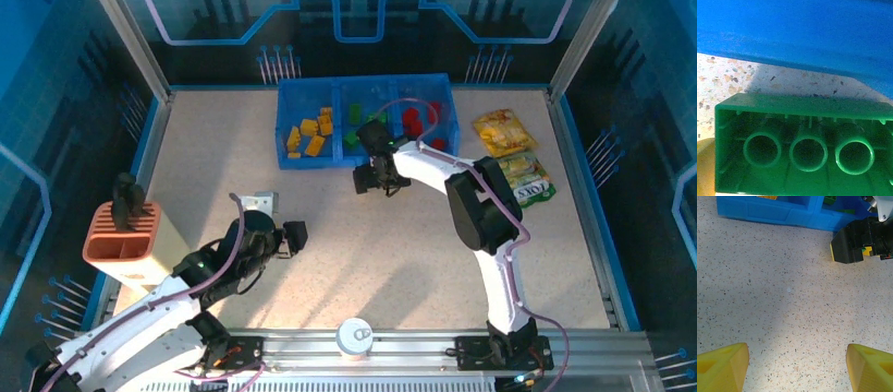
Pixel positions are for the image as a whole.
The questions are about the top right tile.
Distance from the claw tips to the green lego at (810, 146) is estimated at 1.4 centimeters.
